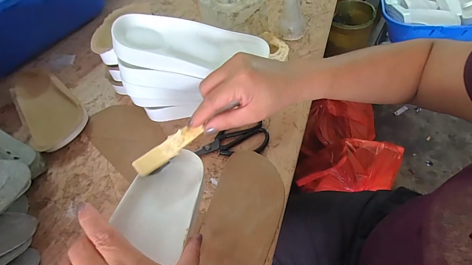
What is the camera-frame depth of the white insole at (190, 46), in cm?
41.3
